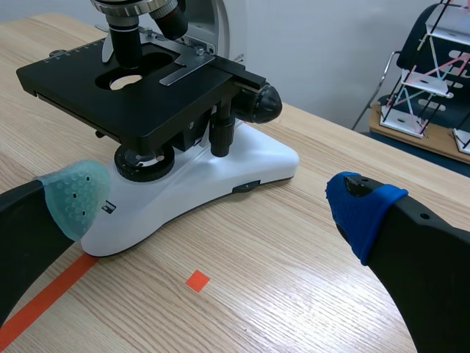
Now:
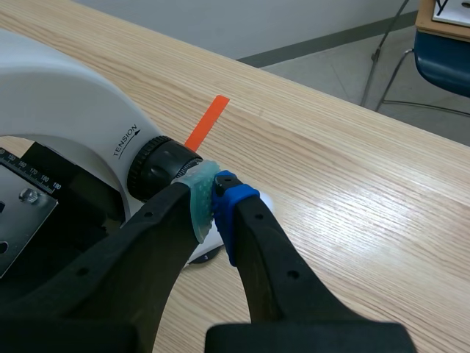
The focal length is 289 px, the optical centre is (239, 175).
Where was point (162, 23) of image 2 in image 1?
hidden
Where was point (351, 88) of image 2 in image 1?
hidden
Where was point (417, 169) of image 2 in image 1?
[390, 165]
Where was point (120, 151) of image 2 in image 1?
[237, 61]
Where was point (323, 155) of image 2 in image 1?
[326, 149]
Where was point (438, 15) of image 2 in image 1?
[383, 122]
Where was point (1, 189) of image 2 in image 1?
[181, 47]
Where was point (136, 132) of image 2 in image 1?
[242, 60]
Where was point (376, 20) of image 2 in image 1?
hidden
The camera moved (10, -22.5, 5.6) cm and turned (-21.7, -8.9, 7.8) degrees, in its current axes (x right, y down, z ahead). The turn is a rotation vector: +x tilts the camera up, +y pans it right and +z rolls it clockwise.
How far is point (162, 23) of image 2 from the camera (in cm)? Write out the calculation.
Match in image 1: hidden, so can't triangulate
Depth by eye ~ 97.4 cm
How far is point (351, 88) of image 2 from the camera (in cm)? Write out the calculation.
Match in image 1: hidden, so can't triangulate
Depth by eye ~ 132.2 cm
